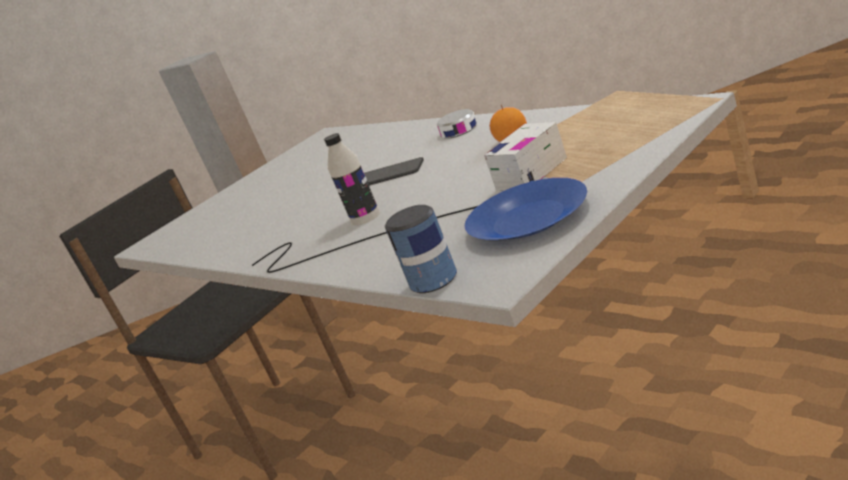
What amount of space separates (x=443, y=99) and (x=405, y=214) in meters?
2.74

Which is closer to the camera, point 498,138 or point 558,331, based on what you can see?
point 498,138

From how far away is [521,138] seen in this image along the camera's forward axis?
143.6 centimetres

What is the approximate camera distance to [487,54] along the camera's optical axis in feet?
12.52

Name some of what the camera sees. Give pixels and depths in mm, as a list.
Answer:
- can (421, 248): 1166 mm

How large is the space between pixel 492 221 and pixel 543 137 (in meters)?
0.20

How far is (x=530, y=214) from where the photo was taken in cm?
130.6

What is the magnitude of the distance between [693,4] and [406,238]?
10.447 feet

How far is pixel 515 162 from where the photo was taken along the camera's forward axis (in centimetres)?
138.8

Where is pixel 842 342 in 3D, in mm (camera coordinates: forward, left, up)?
(2126, -1062, -260)

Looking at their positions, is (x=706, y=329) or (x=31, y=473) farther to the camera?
(x=31, y=473)

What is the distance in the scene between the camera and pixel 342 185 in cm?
151.3

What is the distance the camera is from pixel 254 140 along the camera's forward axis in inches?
117.70

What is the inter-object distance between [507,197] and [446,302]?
0.927 feet

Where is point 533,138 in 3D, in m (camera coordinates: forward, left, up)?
(1.414, -0.185, 0.171)

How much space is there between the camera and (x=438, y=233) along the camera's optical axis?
1.18 meters

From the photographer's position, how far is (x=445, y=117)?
185.4 cm

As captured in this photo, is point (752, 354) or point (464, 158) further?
point (752, 354)
